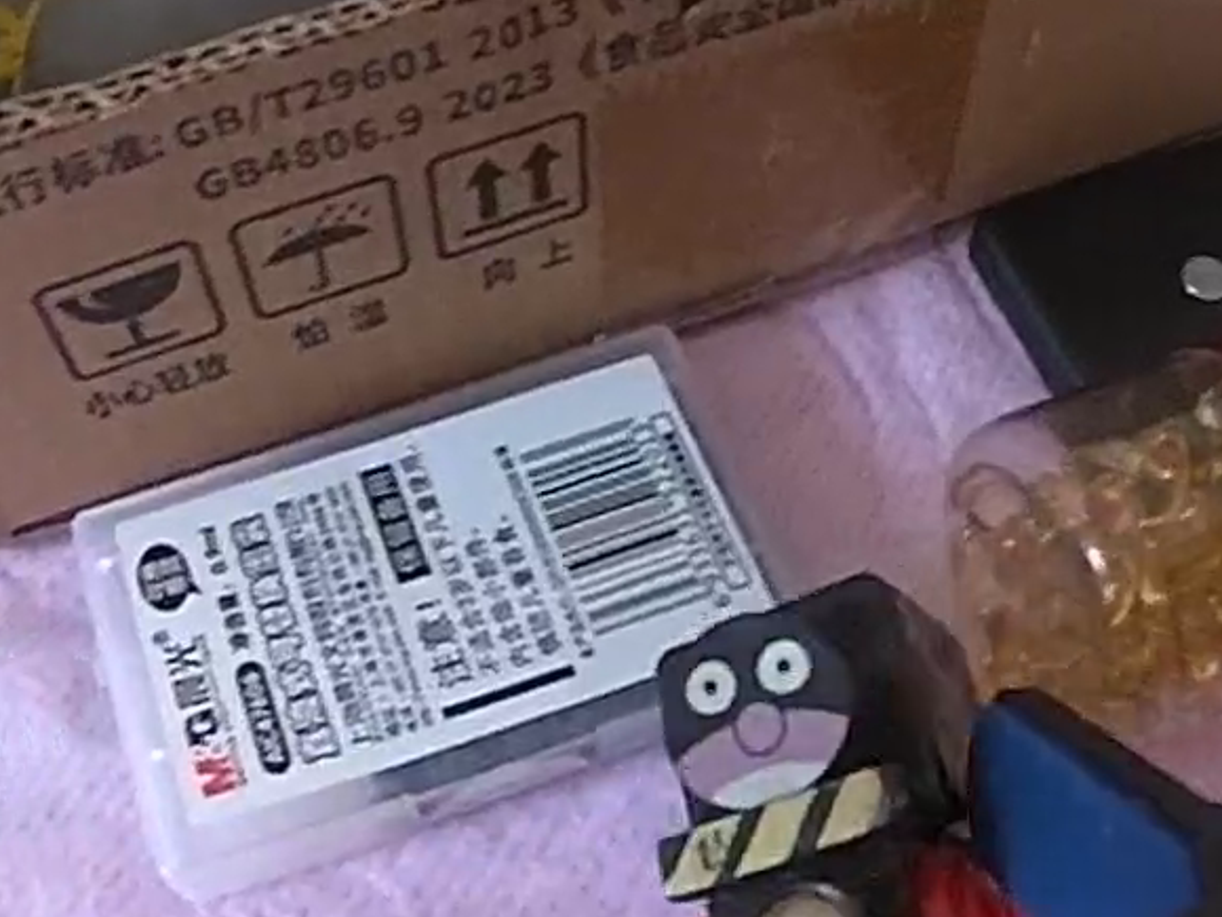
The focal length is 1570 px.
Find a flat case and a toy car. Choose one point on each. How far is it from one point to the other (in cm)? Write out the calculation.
Flat case: at (435, 603), depth ≈ 19.5 cm
Toy car: at (824, 835), depth ≈ 12.5 cm
Gap across the image ≈ 3.5 cm
Depth gap = 19.5 - 12.5 = 7.0 cm
Distance = √(gap across the image² + depth gap²) = √(3.5² + 7.0²) = 7.8 cm
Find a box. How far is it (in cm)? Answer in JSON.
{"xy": [708, 182], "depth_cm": 20.2}
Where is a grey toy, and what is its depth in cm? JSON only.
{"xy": [97, 3], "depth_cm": 20.2}
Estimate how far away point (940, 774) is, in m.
0.128
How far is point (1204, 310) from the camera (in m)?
0.216
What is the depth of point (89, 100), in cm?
15.9
